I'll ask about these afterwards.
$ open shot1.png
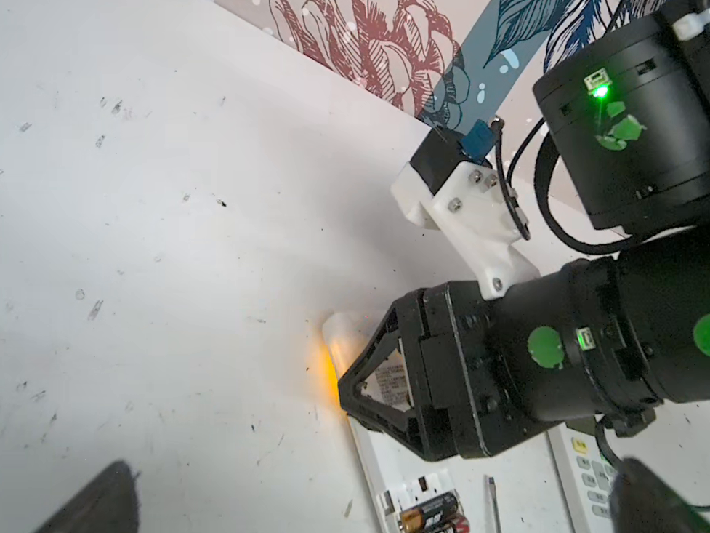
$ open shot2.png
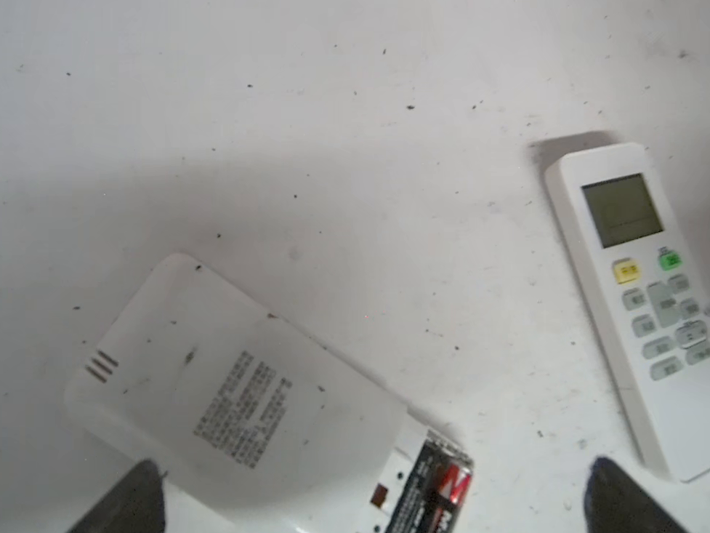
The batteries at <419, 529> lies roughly 81 mm from the fingertips.
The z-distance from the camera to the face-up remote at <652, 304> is 207 mm.
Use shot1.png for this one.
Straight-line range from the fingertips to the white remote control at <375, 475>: 182 mm.
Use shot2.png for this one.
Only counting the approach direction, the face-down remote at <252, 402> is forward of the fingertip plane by 48 mm.
